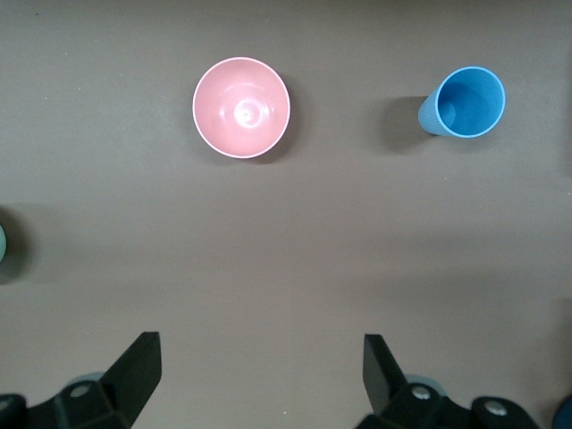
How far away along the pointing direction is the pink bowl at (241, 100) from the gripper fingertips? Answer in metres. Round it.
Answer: 0.37 metres.
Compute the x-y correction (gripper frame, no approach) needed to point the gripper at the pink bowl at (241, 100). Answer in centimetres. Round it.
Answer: Left: 5 centimetres; up: 19 centimetres.
